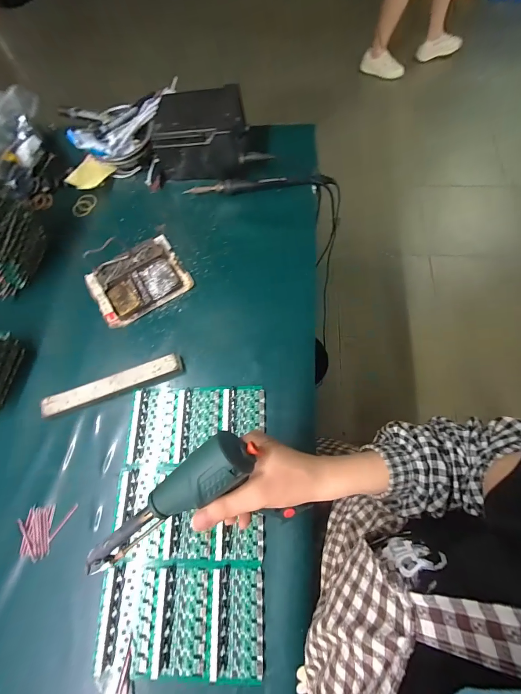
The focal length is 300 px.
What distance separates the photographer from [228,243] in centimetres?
50.4

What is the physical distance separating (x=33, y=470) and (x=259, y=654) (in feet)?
1.184

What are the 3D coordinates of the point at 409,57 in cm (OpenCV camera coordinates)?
(84.3, -164.3, 169.8)

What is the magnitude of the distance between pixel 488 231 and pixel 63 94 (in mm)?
1788

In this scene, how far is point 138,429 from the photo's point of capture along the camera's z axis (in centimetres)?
41.0

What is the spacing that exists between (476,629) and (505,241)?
5.100 feet

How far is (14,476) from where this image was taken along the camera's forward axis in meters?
0.407

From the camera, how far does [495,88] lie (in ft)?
4.866

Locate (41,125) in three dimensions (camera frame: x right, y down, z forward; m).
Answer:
(-0.418, -0.423, 0.570)

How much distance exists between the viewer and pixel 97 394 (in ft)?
1.373

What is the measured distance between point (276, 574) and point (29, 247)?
23.34 inches

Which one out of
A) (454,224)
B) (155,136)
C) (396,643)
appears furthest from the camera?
(454,224)

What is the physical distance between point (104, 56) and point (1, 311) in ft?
4.445

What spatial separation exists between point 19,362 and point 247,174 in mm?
496

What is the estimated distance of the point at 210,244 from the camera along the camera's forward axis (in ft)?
1.655

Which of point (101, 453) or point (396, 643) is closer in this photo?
point (396, 643)

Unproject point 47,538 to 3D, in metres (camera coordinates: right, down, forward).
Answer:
(-0.267, 0.240, 0.376)

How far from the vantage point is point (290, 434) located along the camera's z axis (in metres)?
0.401

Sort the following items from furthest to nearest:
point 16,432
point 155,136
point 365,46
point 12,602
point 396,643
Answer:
point 365,46 → point 155,136 → point 16,432 → point 12,602 → point 396,643

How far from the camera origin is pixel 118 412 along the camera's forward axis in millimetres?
418

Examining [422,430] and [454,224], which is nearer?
[422,430]

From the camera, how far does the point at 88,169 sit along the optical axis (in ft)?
1.743
